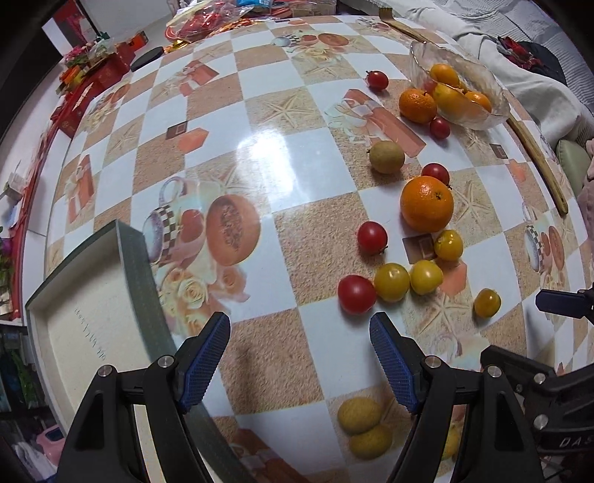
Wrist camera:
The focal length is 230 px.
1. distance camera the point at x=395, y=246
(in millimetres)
147 mm.
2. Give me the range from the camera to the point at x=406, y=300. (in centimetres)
It's 13.7 cm away.
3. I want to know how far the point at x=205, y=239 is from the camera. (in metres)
Roughly 0.157 m.
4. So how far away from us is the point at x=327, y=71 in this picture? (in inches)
Roughly 8.0 in from the viewpoint.
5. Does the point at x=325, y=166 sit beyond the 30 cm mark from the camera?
Nope.
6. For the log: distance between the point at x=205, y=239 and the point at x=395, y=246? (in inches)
Straight line: 5.3 in.
